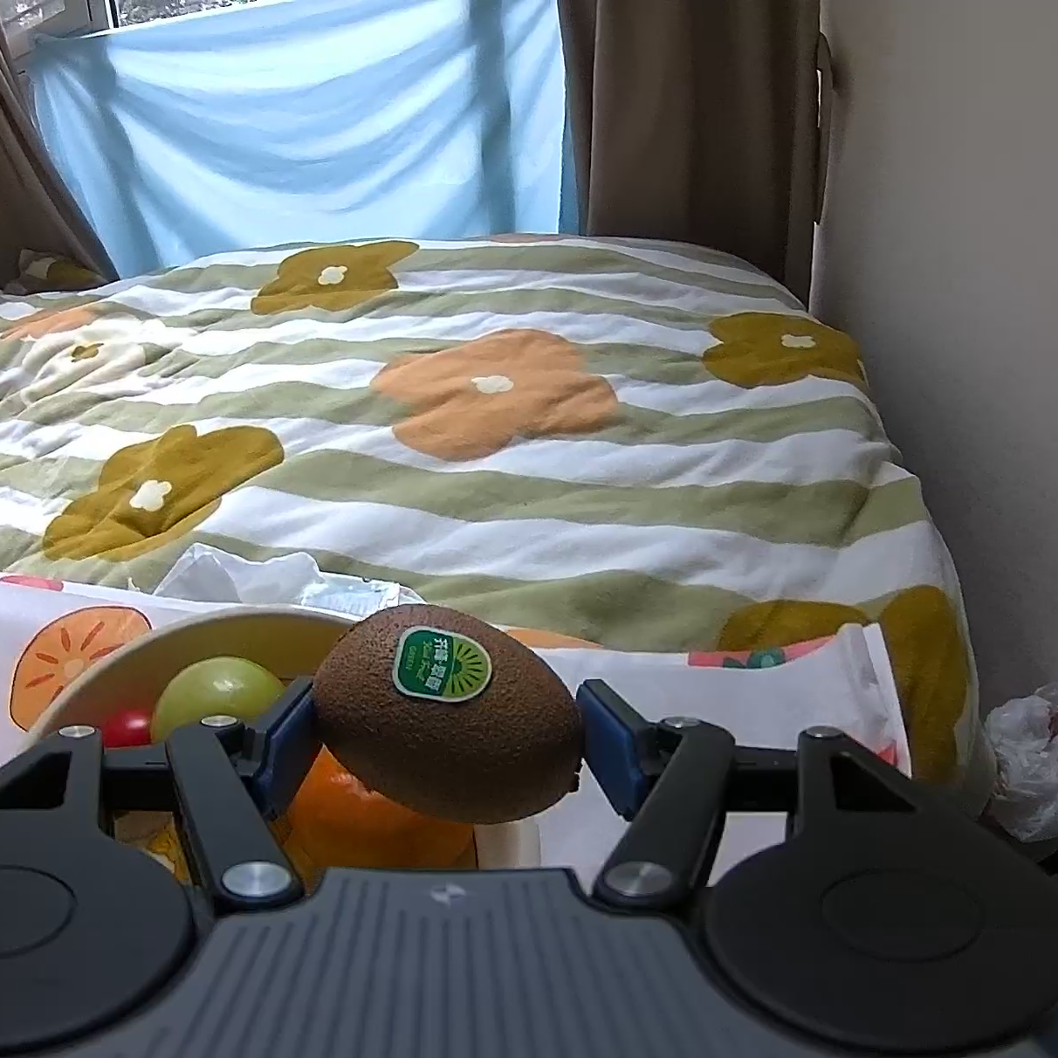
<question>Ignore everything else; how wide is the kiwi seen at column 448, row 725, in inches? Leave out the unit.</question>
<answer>2.2</answer>
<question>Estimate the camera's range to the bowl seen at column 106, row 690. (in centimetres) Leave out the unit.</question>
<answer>23.4</answer>
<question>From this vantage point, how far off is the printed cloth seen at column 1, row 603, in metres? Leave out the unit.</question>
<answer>0.317</answer>
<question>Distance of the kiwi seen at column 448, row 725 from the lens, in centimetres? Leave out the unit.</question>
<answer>11.6</answer>
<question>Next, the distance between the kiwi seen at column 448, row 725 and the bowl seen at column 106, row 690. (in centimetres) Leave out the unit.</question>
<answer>18.4</answer>
